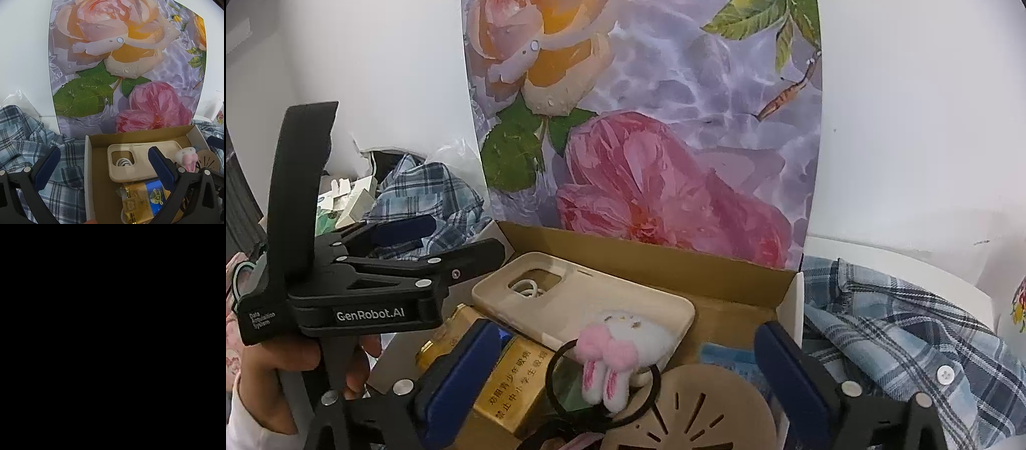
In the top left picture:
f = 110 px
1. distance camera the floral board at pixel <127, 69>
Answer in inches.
approximately 5.8 inches
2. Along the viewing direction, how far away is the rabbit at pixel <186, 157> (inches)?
approximately 4.8 inches
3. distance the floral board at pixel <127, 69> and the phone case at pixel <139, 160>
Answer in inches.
approximately 5.6 inches
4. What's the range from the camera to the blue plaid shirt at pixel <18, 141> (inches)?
approximately 5.0 inches
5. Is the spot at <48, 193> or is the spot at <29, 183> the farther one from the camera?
the spot at <48, 193>
